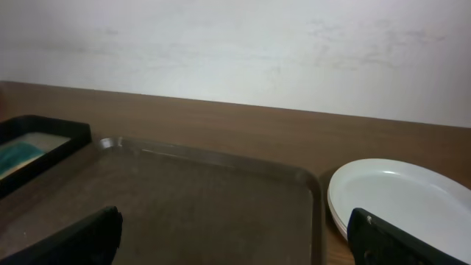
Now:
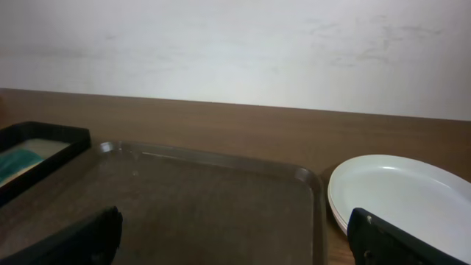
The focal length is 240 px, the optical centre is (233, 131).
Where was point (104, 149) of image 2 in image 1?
[105, 145]
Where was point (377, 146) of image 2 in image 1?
[377, 150]
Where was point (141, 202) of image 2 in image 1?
[141, 199]
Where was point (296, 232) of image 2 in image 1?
[296, 234]
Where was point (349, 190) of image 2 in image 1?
[349, 193]
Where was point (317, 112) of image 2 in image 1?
[318, 114]
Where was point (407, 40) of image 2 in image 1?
[410, 45]
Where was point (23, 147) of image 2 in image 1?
[23, 140]
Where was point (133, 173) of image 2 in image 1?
[133, 170]
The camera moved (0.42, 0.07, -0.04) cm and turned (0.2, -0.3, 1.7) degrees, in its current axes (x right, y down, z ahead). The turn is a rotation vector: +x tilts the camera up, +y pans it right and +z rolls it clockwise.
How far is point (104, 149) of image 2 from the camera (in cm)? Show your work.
Same point in image 1: (105, 145)
Lens distortion: small
Without the rotation = (105, 145) rotated by (-0.2, 0.3, -1.7) degrees = (107, 150)
Parallax in x = 107 - 104 = 3 px, too small to triangulate
Depth by eye ~ 45.3 cm
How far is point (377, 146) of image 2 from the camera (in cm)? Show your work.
Same point in image 1: (377, 150)
Lens distortion: small
Without the rotation = (377, 150) rotated by (-0.2, 0.3, -1.7) degrees = (379, 147)
Parallax in x = 379 - 377 = 2 px, too small to triangulate
Depth by eye ~ 45.3 cm
